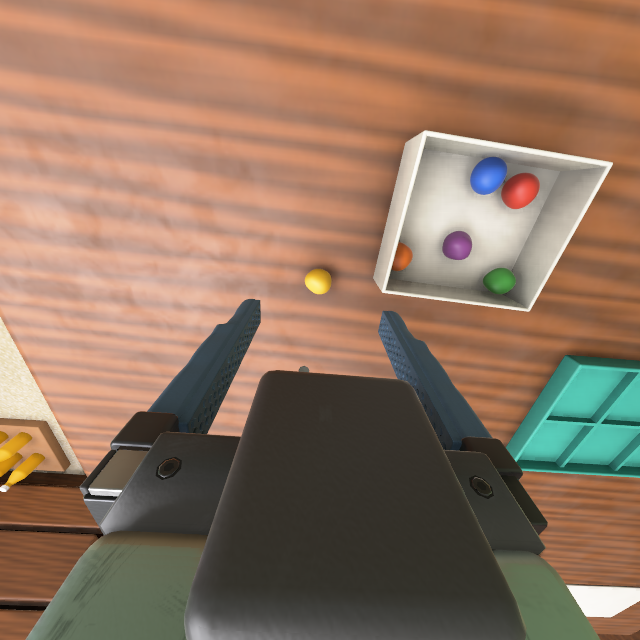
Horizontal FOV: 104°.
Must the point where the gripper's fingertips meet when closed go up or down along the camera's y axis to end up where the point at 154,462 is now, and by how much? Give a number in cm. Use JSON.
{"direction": "down", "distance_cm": 3.3}

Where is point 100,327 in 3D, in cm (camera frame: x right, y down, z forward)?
(-23.4, 0.8, 26.5)

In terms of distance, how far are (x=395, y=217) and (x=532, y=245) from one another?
12.8 centimetres

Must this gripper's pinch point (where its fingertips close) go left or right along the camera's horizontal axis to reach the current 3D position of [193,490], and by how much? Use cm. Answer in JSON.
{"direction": "left", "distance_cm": 2.5}

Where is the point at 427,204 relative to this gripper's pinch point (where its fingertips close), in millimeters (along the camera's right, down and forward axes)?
(90, -94, 40)

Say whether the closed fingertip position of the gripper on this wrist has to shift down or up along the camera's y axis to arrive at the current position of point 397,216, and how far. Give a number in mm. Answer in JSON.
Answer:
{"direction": "up", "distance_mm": 76}

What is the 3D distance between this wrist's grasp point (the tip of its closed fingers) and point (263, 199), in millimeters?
118

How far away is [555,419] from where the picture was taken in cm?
30.9

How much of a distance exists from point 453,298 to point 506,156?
0.11 meters

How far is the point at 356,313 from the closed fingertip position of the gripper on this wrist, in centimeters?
9.6

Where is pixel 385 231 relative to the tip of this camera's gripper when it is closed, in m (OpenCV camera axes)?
(0.056, -0.074, 0.047)

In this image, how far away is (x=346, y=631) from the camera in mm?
21

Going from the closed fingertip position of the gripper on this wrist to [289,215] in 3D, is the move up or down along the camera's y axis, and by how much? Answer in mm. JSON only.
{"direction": "up", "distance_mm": 88}

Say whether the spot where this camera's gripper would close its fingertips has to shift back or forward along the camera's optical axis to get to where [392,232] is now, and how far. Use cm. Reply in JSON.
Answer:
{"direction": "forward", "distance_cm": 2.7}

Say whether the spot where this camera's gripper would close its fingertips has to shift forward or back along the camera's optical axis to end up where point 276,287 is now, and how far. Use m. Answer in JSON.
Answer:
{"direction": "forward", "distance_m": 0.076}

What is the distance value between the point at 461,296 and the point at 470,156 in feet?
0.36

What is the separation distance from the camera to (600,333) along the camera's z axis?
267 millimetres

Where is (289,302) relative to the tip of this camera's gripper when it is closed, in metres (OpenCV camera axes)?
(-0.032, -0.015, 0.083)

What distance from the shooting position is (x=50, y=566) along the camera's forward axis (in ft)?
3.90

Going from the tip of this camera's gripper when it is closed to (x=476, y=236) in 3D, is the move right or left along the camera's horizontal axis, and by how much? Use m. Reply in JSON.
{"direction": "right", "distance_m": 0.138}
